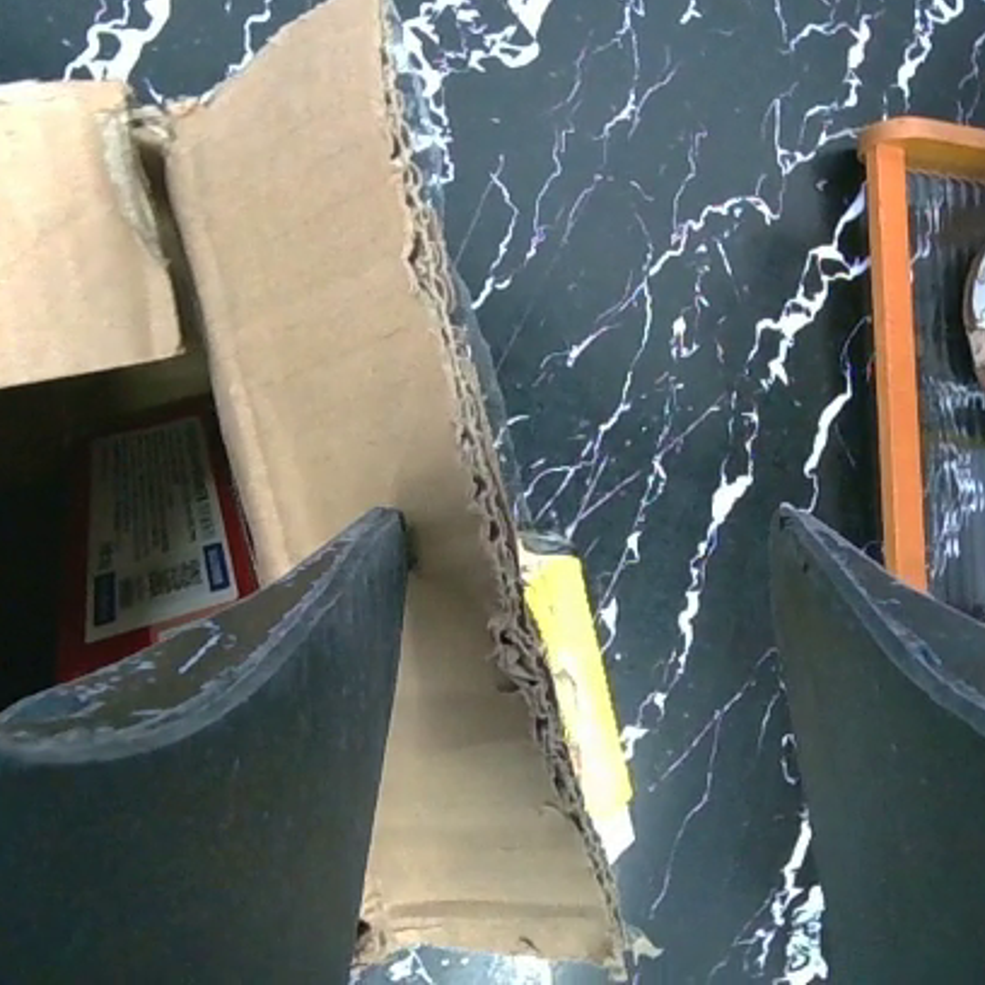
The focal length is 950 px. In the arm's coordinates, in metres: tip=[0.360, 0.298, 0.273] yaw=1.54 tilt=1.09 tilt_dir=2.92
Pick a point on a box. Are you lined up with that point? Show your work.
Box: pixel (61, 254)
Going straight down, the gripper lands at: (386, 572)
Error right in the image ≈ -0.085 m
Error up in the image ≈ 0.049 m
Image right, in the arm's axes = (cos(yaw), sin(yaw)) = (cos(1.54), sin(1.54)) = (0.031, 1.000)
Image up, in the arm's axes = (-sin(yaw), cos(yaw)) = (-1.000, 0.031)
Move = error right · image right + error up · image up = -0.085 · (0.031, 1.000) + 0.049 · (-1.000, 0.031) = (-0.052, -0.083) m
New position = tip + move = (0.360, 0.298) + (-0.052, -0.083) = (0.308, 0.215) m
Distance to move = √((-0.052)² + (-0.083)²) = 0.098 m
Lined up (within 0.02 m)? 0.098 ≥ 0.02, so no
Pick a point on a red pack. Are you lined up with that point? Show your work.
Red pack: pixel (165, 549)
Going straight down, the gripper lands at: (386, 572)
Error right in the image ≈ -0.074 m
Error up in the image ≈ 0.004 m
Image right, in the arm's axes = (cos(yaw), sin(yaw)) = (cos(1.54), sin(1.54)) = (0.031, 1.000)
Image up, in the arm's axes = (-sin(yaw), cos(yaw)) = (-1.000, 0.031)
Move = error right · image right + error up · image up = -0.074 · (0.031, 1.000) + 0.004 · (-1.000, 0.031) = (-0.006, -0.074) m
New position = tip + move = (0.360, 0.298) + (-0.006, -0.074) = (0.354, 0.224) m
Distance to move = √((-0.006)² + (-0.074)²) = 0.074 m
Lined up (within 0.02 m)? 0.074 ≥ 0.02, so no
